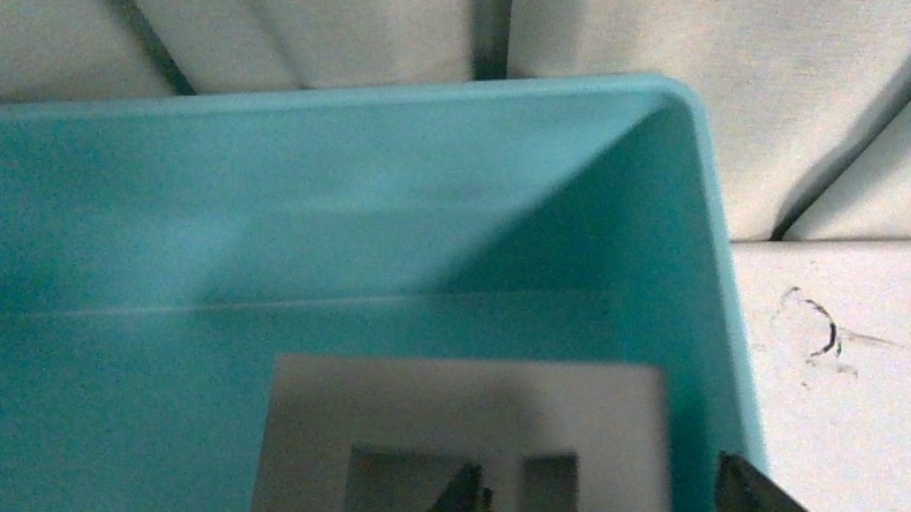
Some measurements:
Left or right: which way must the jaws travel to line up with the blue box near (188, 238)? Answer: left
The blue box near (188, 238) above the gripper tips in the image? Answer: yes
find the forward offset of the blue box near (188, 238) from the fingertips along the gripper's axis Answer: ~12.0 cm
